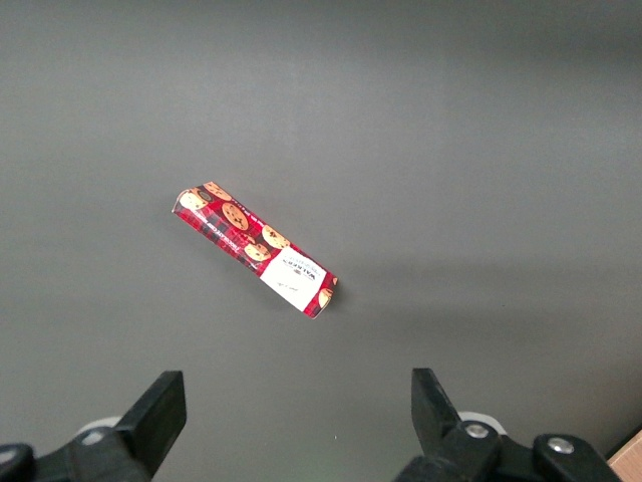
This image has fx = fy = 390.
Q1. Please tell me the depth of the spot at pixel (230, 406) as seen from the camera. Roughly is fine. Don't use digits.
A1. Sixty-three centimetres

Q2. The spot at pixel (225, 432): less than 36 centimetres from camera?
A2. No

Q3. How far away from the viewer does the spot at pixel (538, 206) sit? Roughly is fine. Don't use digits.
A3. Fifty-six centimetres

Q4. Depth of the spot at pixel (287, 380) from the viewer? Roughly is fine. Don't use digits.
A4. Sixty-two centimetres

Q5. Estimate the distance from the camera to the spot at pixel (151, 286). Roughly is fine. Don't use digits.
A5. Fifty-eight centimetres

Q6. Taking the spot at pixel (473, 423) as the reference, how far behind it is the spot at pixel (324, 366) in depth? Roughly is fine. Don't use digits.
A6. Fifty-one centimetres

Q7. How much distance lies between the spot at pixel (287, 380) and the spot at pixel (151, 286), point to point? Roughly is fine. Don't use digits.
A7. Twenty-five centimetres

